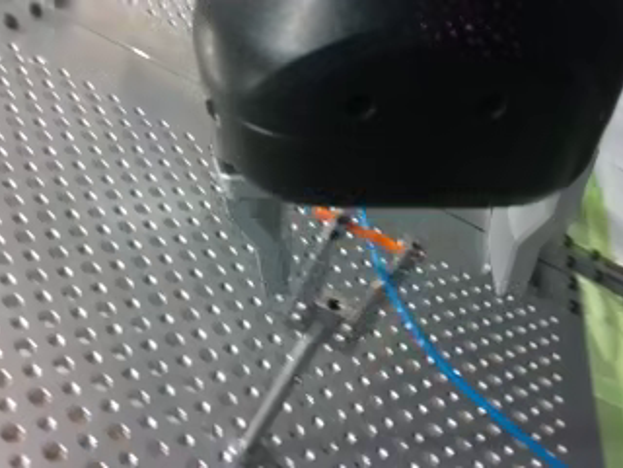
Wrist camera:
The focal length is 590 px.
Which is the closer of the two, pixel (219, 357) or pixel (503, 389)?
Answer:
pixel (219, 357)
Tell me if pixel (45, 217) is nearer to the camera than 8 inches.
Answer:
no
How far does the camera sit from pixel (561, 379), in inches?
Answer:
16.6 inches
How far does pixel (219, 357) sit from pixel (561, 379), in inches?
Answer:
10.0 inches
Depth check: which is nearer the camera, pixel (215, 201) or pixel (135, 336)?
Answer:
pixel (135, 336)
How far do you reckon pixel (45, 217) is from pixel (215, 201), in inches?
Answer:
4.2 inches
